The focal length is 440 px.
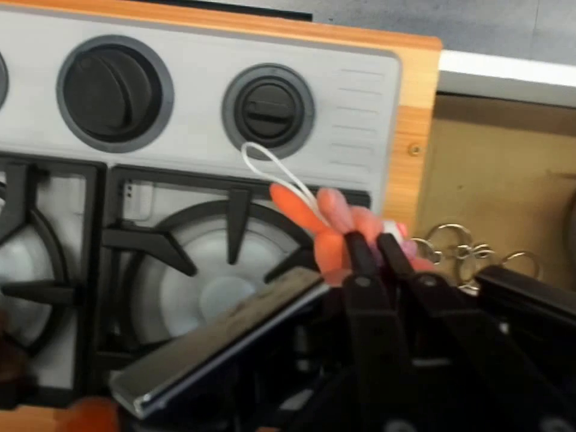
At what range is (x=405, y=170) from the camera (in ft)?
0.810

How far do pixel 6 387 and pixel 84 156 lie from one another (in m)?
0.127

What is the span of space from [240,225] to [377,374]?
0.151 meters

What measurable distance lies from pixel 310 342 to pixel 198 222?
0.448ft

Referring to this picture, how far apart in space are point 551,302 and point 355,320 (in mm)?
51

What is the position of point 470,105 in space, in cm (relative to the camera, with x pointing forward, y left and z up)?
(32.4, -13.6, 8.2)

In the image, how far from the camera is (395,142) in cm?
24.4

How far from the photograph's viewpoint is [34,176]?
8.84 inches

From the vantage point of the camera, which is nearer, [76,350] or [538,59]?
[76,350]

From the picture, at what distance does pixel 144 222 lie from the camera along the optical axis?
0.777ft

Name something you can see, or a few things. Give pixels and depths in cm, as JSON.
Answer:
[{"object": "sink", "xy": [495, 174], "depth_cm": 33.5}, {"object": "pink-and-orange doll", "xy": [335, 211], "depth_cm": 16.5}]

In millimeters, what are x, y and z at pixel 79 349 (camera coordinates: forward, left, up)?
(235, 109, -70)

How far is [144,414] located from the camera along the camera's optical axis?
0.264 feet

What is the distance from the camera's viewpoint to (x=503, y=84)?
266 mm

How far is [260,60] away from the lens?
0.224m

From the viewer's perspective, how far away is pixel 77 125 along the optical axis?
22.7cm

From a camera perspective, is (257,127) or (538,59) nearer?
(257,127)

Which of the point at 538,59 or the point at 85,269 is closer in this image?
the point at 85,269
